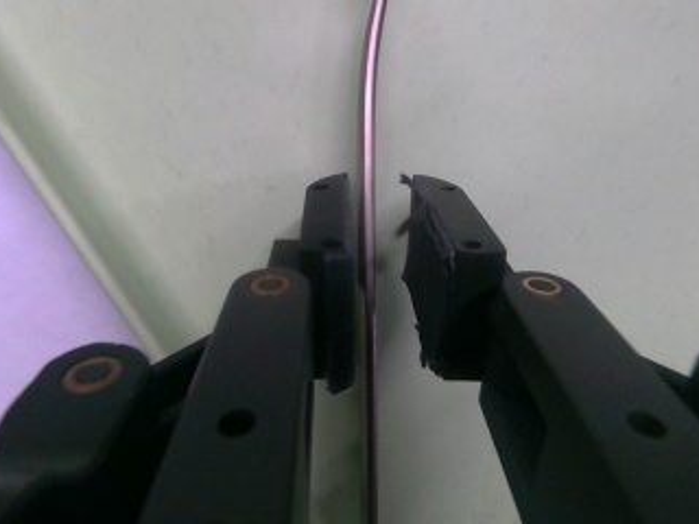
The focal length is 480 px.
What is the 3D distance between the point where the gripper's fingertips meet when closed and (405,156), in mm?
23

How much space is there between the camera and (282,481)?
4.4 cm

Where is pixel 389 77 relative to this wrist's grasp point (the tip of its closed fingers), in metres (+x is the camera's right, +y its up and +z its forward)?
(0.005, 0.039, 0.004)

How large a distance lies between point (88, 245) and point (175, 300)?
21 millimetres

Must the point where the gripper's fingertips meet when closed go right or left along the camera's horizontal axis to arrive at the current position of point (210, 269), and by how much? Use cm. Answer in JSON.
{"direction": "left", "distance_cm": 3.5}

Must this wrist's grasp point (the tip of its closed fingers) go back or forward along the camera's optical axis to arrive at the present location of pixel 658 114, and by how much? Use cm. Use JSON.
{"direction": "forward", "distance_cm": 1.8}

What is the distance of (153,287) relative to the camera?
4.03 inches

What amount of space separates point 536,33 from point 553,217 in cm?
4.6

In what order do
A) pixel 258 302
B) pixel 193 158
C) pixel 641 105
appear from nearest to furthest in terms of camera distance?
pixel 258 302 < pixel 193 158 < pixel 641 105

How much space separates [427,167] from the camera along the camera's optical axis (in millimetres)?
114

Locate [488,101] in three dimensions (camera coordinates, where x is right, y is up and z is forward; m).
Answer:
(0.034, 0.040, 0.117)

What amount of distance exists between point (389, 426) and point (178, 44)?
0.10 meters

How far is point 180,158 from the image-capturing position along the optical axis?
104mm

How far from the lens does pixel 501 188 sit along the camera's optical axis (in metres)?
0.12

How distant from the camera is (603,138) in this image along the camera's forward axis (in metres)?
0.12

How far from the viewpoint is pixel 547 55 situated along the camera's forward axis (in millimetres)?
119

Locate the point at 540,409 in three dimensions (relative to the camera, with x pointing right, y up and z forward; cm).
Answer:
(2.5, -1.9, 6.1)

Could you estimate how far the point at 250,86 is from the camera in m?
0.11

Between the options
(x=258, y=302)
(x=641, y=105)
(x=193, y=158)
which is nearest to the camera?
(x=258, y=302)

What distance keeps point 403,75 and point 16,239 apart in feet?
0.31

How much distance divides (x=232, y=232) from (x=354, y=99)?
42 millimetres

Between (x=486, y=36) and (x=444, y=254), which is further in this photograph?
(x=486, y=36)

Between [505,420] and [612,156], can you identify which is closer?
[505,420]

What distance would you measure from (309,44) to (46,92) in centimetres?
5.7

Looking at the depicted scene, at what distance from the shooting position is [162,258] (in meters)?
0.10

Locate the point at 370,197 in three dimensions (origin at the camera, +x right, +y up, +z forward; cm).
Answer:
(0.5, 1.5, 10.8)
